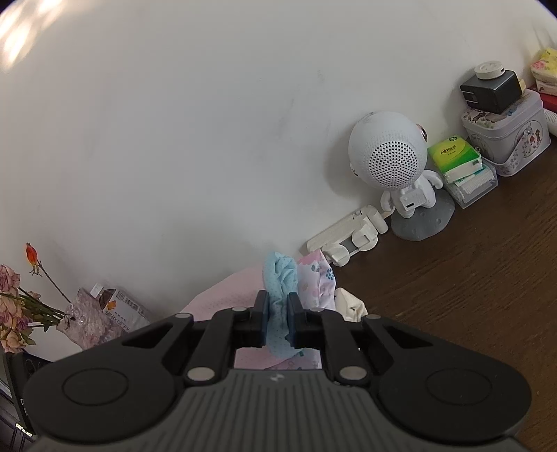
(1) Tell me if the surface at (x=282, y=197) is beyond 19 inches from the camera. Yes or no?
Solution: No
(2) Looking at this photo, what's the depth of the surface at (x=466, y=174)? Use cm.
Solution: 21.8 centimetres
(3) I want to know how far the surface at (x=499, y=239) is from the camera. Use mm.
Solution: 176 millimetres
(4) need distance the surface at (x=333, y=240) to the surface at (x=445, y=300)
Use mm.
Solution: 164 millimetres
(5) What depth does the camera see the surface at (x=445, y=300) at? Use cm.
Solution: 18.8 centimetres
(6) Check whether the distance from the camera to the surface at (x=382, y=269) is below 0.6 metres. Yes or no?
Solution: Yes
